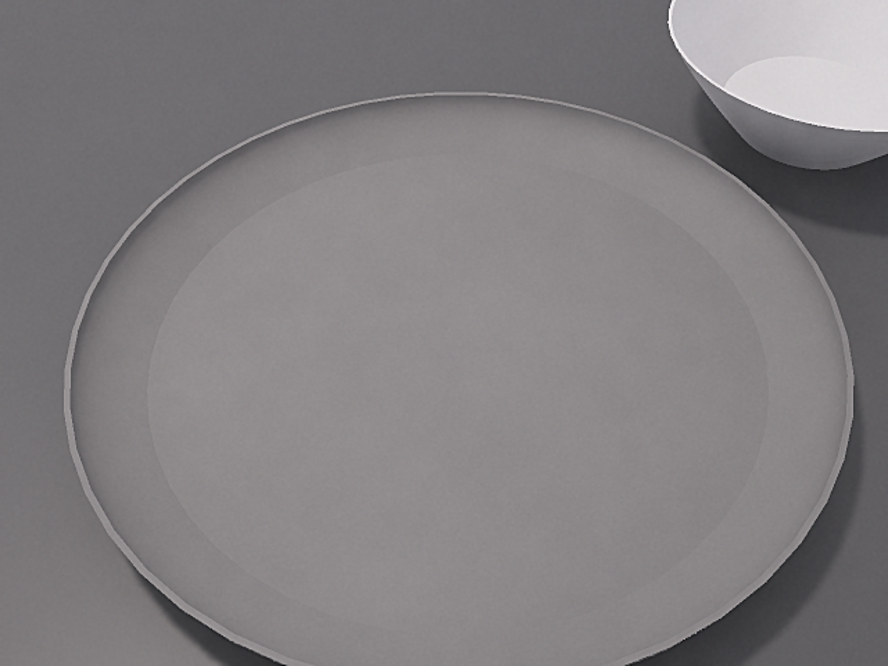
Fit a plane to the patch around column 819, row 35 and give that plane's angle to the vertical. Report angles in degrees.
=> 39
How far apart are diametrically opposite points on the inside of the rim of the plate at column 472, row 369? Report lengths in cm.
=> 22.0
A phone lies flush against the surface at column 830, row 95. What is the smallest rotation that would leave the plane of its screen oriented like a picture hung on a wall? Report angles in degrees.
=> 90
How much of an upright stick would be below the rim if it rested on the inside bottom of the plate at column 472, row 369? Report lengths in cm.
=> 1.4
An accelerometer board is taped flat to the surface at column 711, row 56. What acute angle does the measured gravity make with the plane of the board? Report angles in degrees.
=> 39
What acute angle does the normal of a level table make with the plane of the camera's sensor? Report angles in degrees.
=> 48
